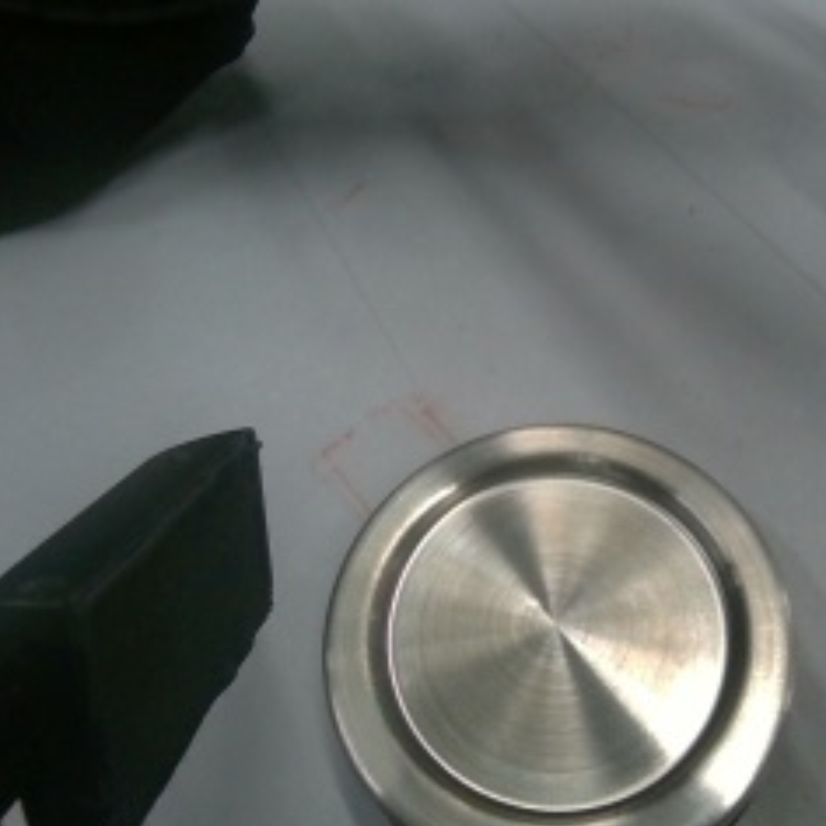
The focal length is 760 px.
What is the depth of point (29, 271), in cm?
19.6
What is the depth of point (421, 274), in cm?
18.6
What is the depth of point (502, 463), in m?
0.13
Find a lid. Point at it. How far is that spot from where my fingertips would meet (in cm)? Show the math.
Where the fingertips would meet: at (590, 477), depth ~ 11.2 cm
Lid: at (561, 635), depth ~ 11.5 cm
Forward = object depth - fingertip depth = 11.5 - 11.2 = 0.3 cm
Right of the fingertips ~ -0.4 cm
Down from the fingertips ~ 2.4 cm
Distance = sqrt(forward**2 + right**2 + down**2) = sqrt(0.3**2 + (-0.4)**2 + 2.4**2) = 2.5 cm
